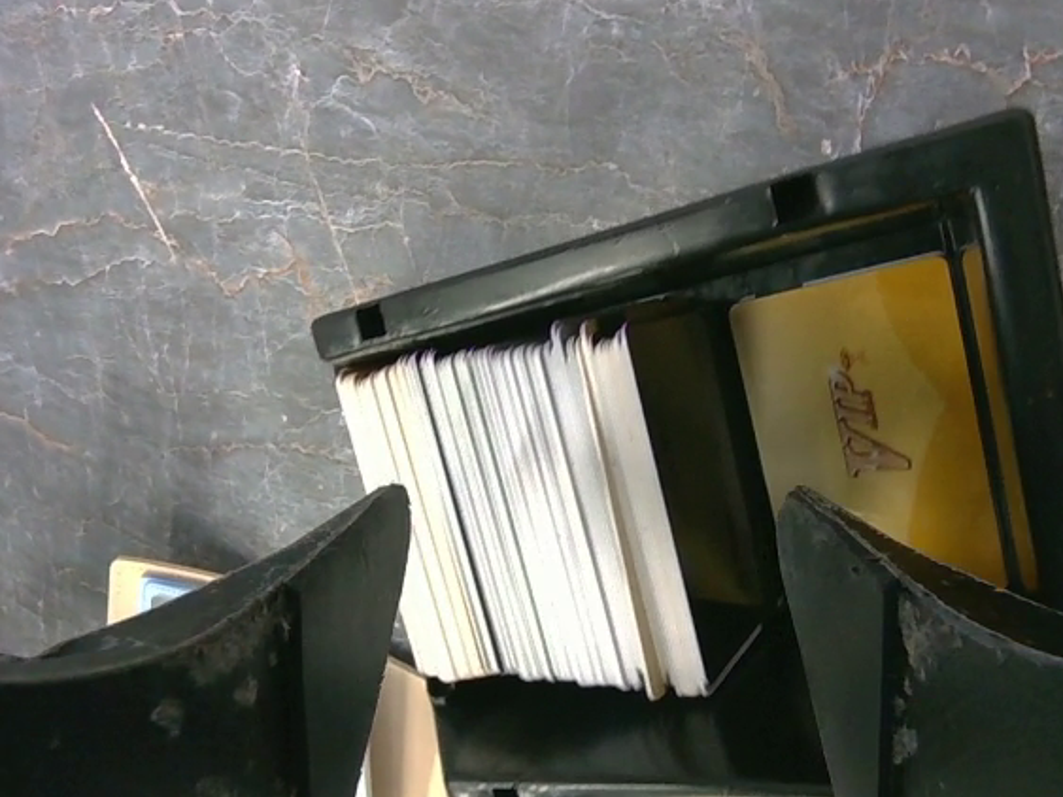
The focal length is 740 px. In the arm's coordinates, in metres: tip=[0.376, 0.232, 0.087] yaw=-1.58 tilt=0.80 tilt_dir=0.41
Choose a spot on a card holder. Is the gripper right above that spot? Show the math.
Card holder: pixel (871, 303)
Going straight down, the gripper lands at: (622, 479)
Error right in the picture ≈ 0.049 m
Error up in the picture ≈ 0.038 m
Picture right, in the arm's axes = (cos(yaw), sin(yaw)) = (cos(-1.58), sin(-1.58)) = (-0.009, -1.000)
Picture up, in the arm's axes = (-sin(yaw), cos(yaw)) = (1.000, -0.009)
Move = error right × picture right + error up × picture up = 0.049 × (-0.009, -1.000) + 0.038 × (1.000, -0.009) = (0.038, -0.049) m
Goal = tip + move = (0.376, 0.232) + (0.038, -0.049) = (0.414, 0.183) m
Distance to move = √(0.038² + (-0.049)²) = 0.062 m
Lined up (within 0.02 m)? 0.062 ≥ 0.02, so no
